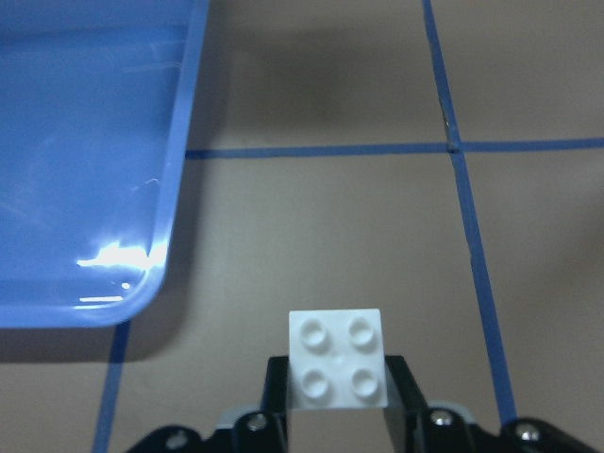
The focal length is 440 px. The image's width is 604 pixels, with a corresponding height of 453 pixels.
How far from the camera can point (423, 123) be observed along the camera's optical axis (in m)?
0.354

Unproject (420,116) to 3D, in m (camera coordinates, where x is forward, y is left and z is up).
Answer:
(0.357, -0.095, 0.090)

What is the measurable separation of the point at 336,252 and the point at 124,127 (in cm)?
21.4

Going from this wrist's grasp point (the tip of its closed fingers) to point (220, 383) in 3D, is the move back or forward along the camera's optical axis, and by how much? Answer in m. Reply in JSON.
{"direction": "forward", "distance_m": 0.109}

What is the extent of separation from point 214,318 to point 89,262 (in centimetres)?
10.4

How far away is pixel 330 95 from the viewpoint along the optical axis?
37.6 cm

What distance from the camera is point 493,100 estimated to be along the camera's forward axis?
1.180ft

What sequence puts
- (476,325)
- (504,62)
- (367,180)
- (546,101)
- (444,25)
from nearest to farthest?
1. (476,325)
2. (367,180)
3. (546,101)
4. (504,62)
5. (444,25)

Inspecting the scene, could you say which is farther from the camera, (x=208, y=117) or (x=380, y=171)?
(x=208, y=117)

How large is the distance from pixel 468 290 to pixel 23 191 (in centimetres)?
34.4

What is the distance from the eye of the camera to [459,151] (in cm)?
33.8

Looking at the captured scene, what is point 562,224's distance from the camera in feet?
0.991

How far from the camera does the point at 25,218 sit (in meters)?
0.337

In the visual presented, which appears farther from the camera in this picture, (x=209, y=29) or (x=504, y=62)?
(x=209, y=29)

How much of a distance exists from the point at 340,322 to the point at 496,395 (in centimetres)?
15.6

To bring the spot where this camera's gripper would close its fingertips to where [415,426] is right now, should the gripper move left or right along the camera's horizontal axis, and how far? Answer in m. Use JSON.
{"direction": "right", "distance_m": 0.018}

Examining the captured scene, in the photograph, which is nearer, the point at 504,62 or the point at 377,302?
the point at 377,302

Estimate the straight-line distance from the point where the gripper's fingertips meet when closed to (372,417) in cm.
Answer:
11.1

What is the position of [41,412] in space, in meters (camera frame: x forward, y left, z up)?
(0.269, 0.161, -0.115)

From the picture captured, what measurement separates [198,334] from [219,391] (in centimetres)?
3.9

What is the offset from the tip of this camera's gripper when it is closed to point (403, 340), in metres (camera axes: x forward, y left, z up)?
(0.113, -0.050, -0.013)

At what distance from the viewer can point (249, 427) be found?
111mm

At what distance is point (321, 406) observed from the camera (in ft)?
0.470

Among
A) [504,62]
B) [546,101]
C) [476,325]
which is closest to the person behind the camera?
[476,325]

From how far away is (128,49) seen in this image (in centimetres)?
42.0

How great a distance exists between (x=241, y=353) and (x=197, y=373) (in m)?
0.029

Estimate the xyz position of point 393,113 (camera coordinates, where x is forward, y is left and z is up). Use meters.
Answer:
(0.361, -0.073, 0.093)
